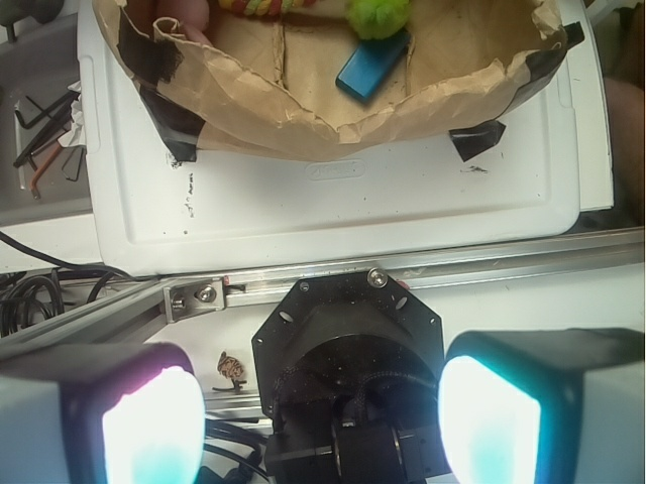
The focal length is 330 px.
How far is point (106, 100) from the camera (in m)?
0.28
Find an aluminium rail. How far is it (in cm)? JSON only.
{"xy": [264, 291], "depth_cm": 27.1}
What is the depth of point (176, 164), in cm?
27.6
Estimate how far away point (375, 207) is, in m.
0.27
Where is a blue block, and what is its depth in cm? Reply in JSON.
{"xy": [372, 65], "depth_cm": 25.4}
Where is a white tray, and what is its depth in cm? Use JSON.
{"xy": [353, 196], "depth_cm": 26.9}
